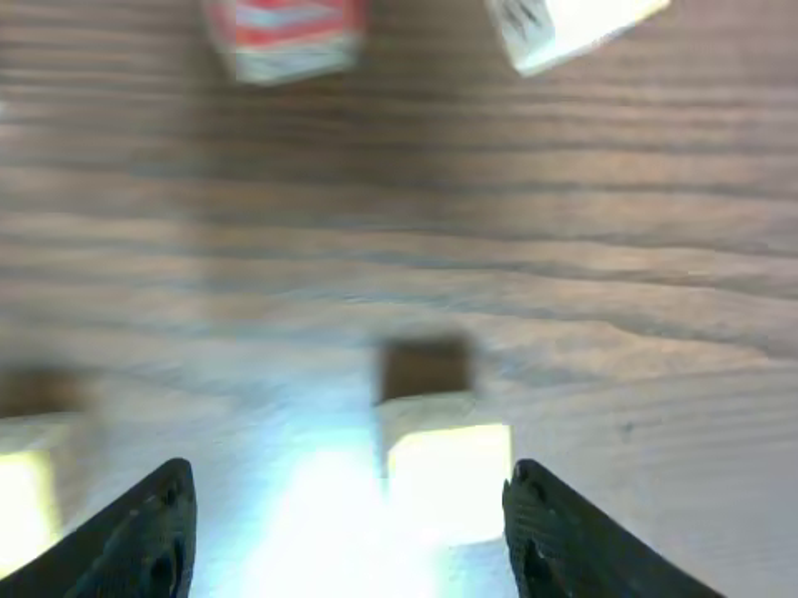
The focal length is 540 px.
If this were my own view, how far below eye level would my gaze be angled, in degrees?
77
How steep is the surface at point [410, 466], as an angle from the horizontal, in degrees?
0
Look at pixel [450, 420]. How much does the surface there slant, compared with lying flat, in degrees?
87
